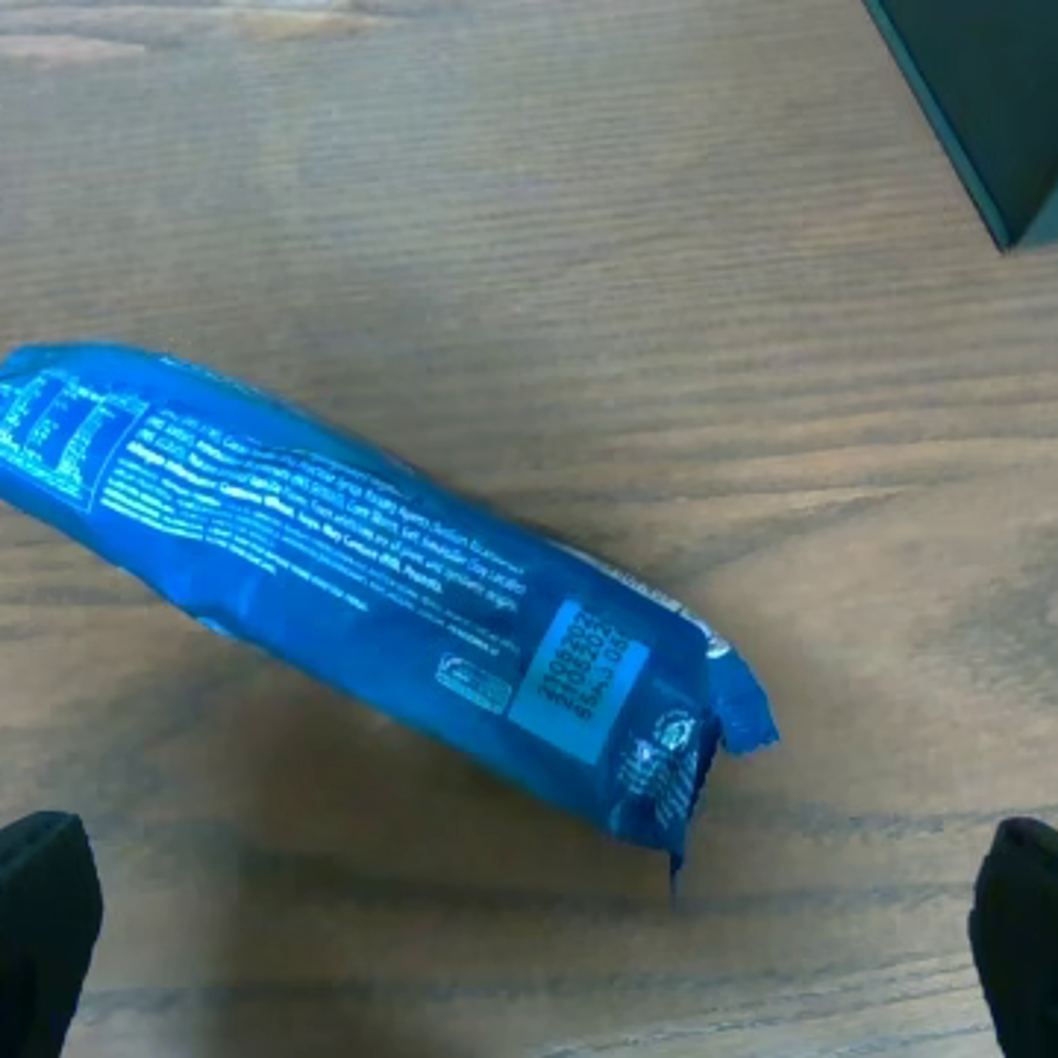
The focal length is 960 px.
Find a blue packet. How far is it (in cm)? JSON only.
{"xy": [280, 530], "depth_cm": 17.6}
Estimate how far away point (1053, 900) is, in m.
0.080
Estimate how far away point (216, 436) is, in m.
0.181
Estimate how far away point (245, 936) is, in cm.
18.2
